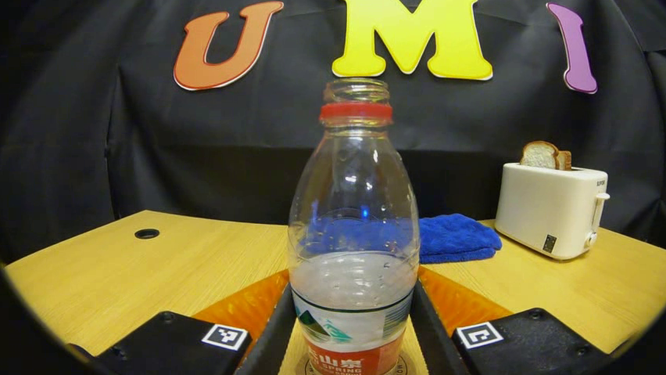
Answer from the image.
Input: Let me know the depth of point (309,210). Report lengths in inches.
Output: 3.7 in
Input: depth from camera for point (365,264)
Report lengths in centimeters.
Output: 8.9 cm
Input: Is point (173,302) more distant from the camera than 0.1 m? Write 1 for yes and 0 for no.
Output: 1
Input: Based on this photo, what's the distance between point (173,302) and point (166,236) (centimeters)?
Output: 21.6 cm
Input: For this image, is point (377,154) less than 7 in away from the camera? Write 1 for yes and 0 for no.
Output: 1
